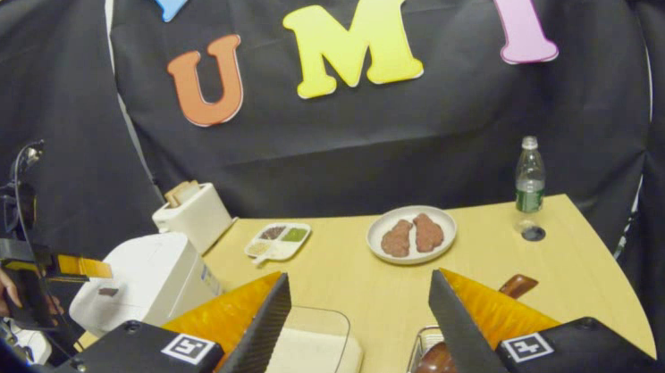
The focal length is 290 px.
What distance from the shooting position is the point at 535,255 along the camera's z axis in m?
0.44

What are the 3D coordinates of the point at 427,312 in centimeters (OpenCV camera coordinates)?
(15.2, 24.3, 41.8)

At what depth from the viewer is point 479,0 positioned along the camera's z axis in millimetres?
536

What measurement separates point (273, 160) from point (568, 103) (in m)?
0.91

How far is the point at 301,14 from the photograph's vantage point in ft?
2.27

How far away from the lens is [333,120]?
2.593ft

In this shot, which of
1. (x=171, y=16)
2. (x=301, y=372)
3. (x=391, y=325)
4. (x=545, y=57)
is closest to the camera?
(x=301, y=372)

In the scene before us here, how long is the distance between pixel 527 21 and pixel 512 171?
49.2 cm

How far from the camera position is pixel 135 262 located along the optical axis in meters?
0.44

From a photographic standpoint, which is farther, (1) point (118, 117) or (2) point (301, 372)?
(1) point (118, 117)

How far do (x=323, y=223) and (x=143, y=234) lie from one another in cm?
75.5

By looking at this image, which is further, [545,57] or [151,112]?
[151,112]

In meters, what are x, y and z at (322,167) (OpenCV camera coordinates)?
(-0.031, -0.064, 0.846)

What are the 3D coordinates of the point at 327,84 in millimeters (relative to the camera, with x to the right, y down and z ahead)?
(-17, -323, 759)

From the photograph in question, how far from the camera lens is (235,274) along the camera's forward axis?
648 mm

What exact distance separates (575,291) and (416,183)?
0.55 meters

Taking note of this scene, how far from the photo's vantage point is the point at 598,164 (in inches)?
23.67

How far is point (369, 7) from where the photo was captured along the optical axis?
64.2cm

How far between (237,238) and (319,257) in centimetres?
30.8

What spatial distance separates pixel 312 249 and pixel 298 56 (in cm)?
60.3

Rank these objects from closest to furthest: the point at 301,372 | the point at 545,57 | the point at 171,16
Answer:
the point at 301,372 < the point at 545,57 < the point at 171,16

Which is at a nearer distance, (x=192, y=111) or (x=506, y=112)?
(x=506, y=112)

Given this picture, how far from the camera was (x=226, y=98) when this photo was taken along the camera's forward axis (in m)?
0.84
